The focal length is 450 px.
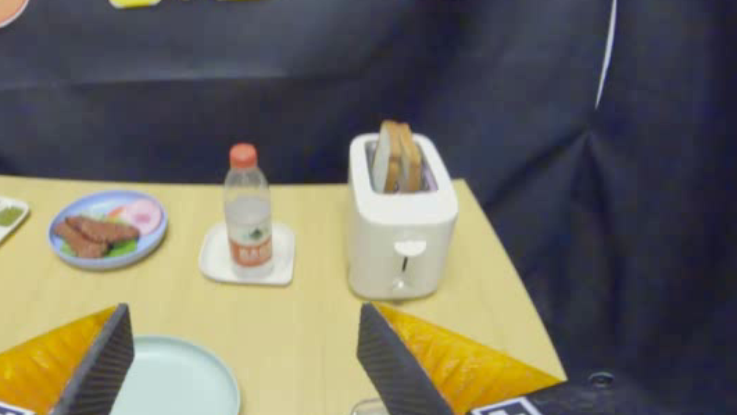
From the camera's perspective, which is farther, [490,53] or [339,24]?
[490,53]

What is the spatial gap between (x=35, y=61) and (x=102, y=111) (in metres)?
0.207

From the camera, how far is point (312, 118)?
90.8cm

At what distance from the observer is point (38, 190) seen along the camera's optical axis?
73.9 cm

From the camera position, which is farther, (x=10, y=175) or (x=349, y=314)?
(x=10, y=175)

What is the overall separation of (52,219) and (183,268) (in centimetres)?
26.5

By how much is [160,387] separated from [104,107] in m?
0.702

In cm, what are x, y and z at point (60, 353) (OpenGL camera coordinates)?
(-8.0, -5.3, -9.8)

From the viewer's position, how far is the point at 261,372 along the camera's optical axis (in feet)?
1.630

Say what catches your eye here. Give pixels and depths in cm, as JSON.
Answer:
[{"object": "white coaster", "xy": [281, 268], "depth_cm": 64.6}, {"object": "white toaster", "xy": [401, 219], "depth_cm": 51.6}, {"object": "light blue-green plate", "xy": [171, 400], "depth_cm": 43.4}, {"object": "blue plate", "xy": [108, 229], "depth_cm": 64.2}]

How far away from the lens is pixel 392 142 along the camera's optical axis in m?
0.576

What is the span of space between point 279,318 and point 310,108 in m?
0.513

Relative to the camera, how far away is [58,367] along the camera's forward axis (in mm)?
92

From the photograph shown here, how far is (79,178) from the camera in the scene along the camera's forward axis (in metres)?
0.901

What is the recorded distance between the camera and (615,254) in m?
0.912

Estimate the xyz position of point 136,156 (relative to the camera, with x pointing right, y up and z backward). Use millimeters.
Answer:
(-513, 119, -897)

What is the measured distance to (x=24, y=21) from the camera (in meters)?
0.651

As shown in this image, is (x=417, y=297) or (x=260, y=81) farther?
(x=260, y=81)
